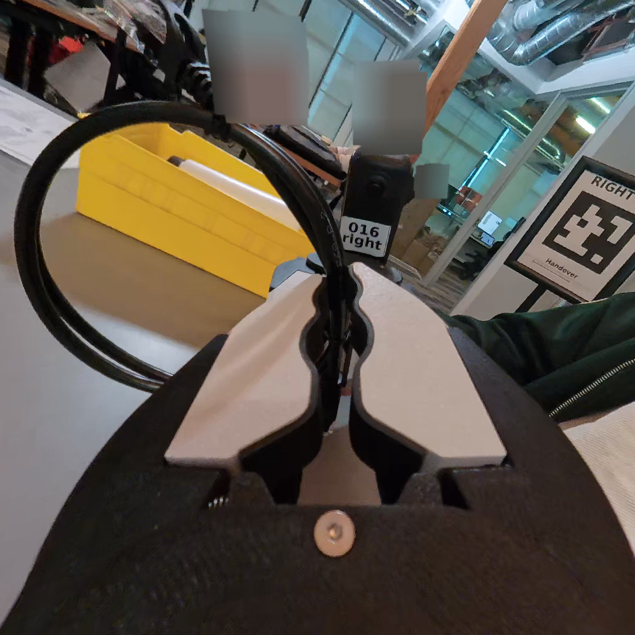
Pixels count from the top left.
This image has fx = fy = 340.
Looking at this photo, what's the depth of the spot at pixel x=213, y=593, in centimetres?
4.7 cm
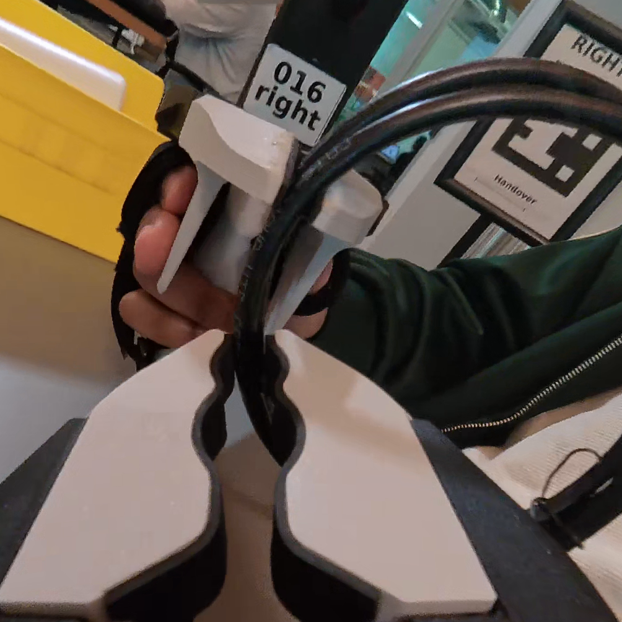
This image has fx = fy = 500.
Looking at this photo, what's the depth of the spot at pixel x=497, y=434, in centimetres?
37.9 cm
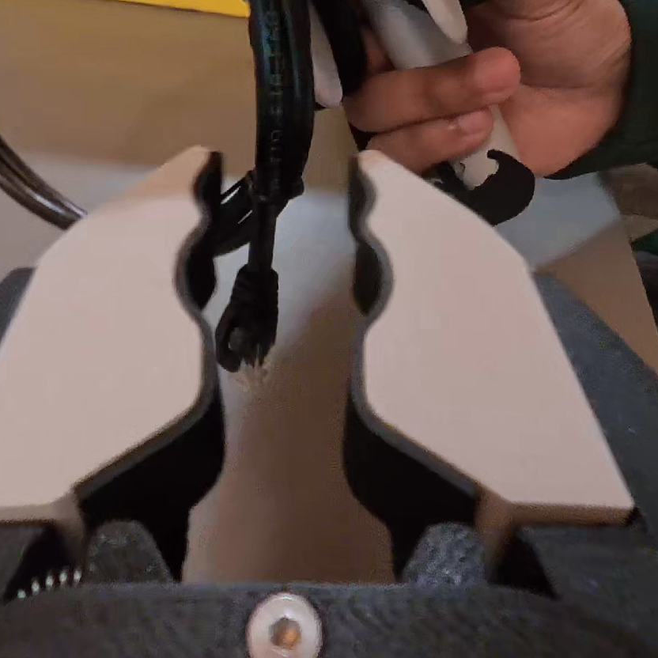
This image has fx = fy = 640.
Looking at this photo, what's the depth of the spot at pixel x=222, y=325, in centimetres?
16.0 cm
